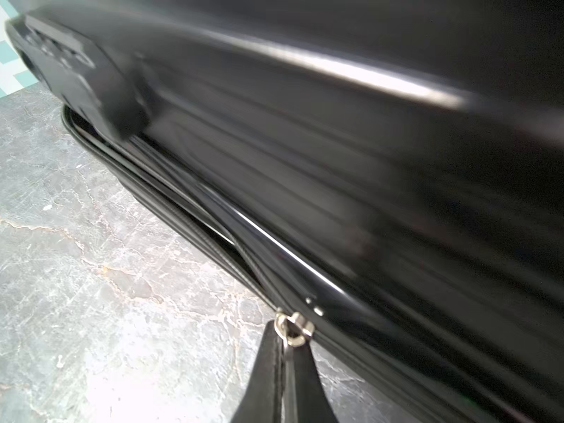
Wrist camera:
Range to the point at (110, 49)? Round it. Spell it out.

Seven centimetres

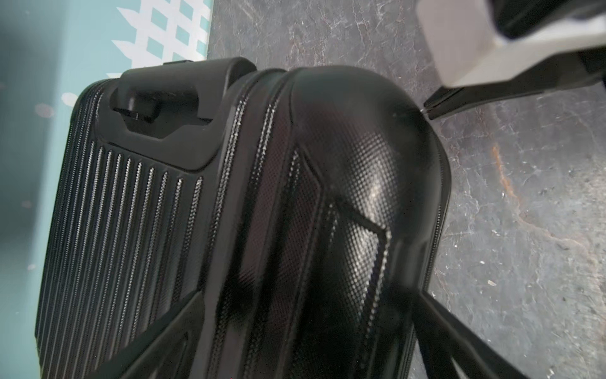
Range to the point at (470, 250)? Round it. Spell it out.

Twenty-two centimetres

